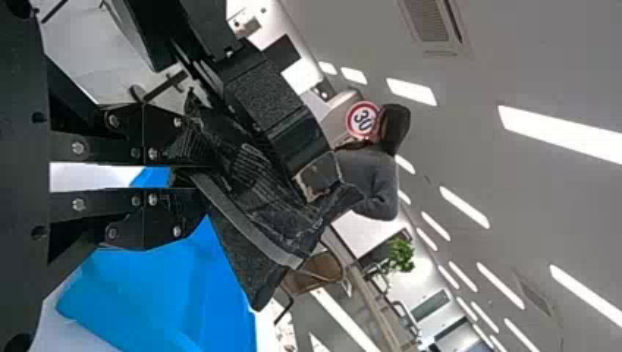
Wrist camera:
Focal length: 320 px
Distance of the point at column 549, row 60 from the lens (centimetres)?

roughly 219.5 cm

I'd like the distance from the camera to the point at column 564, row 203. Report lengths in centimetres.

roughly 293.8 cm

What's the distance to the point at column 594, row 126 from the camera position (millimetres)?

roughly 2166 mm

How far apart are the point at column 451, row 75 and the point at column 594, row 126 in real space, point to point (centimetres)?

roughly 139.4 cm

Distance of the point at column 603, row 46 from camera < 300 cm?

yes

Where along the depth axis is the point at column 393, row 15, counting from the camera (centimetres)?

roughly 348.8 cm

